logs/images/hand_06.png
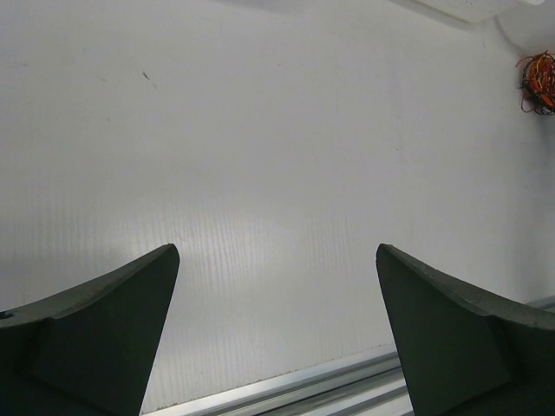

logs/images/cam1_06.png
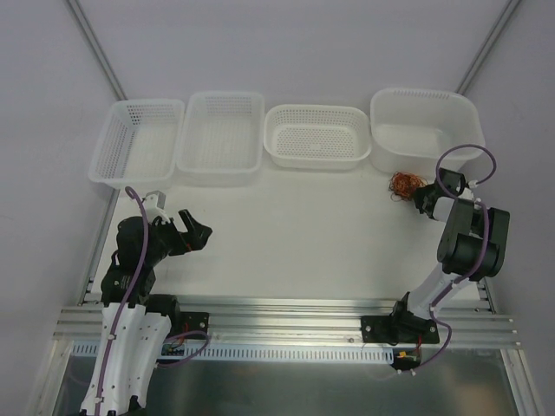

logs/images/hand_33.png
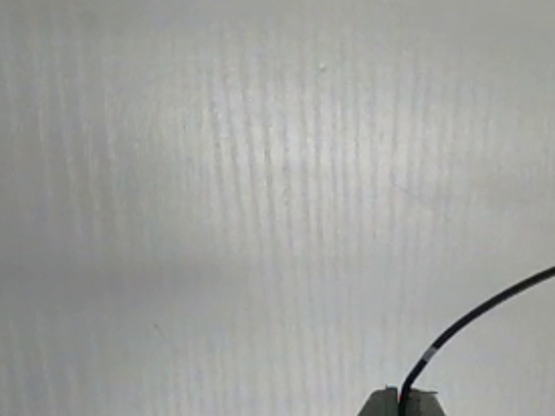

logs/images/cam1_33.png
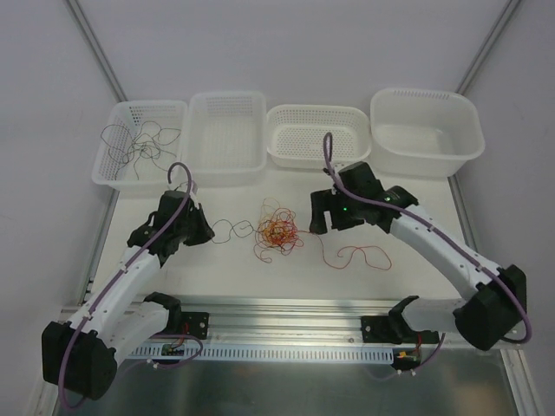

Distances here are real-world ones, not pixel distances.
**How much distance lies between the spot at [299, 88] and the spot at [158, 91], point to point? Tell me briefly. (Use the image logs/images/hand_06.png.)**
Roughly 143mm in a straight line.

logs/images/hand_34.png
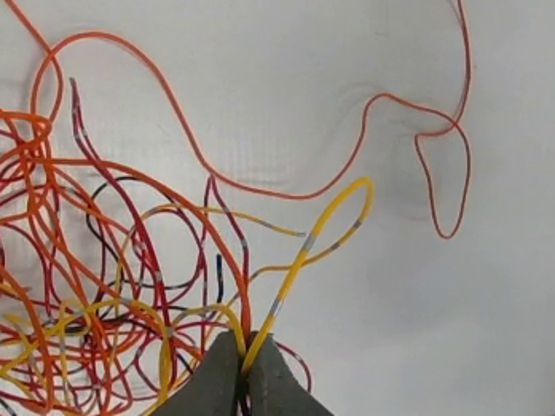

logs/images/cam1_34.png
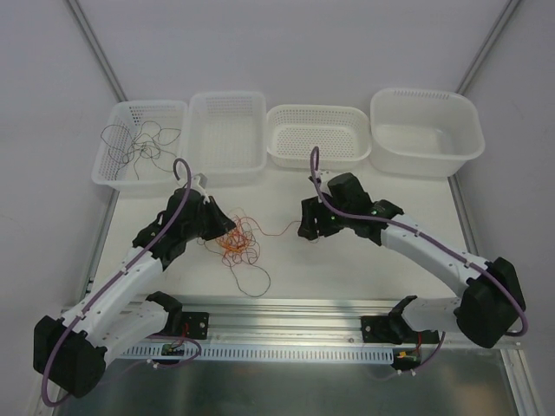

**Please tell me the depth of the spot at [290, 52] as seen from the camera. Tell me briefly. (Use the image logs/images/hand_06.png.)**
Depth: 348mm.

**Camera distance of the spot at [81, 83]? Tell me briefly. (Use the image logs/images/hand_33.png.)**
I'd estimate 214mm.

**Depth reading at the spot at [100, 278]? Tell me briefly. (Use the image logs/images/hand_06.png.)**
It's roughly 102mm from the lens.

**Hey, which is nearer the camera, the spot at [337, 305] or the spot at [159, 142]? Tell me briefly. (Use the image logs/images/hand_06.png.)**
The spot at [159, 142] sits closer.

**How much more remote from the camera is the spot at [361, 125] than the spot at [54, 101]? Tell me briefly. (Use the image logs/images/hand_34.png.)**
Roughly 98mm.

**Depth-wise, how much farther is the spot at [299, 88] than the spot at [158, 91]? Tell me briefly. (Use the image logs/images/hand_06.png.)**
Around 62mm deeper.

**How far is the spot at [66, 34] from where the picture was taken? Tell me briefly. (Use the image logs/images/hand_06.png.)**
The spot at [66, 34] sits about 261mm away.

